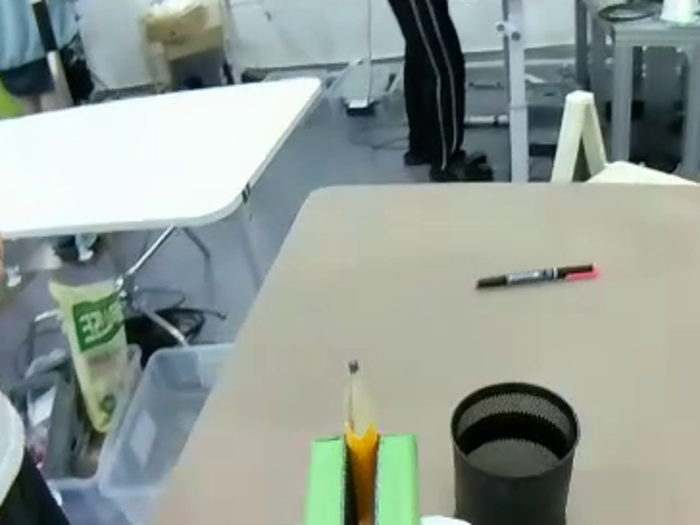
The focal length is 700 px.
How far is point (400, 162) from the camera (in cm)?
316.7
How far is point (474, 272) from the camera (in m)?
0.756
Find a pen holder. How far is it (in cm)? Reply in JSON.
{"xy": [514, 431], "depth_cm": 47.6}
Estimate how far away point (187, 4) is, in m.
3.549
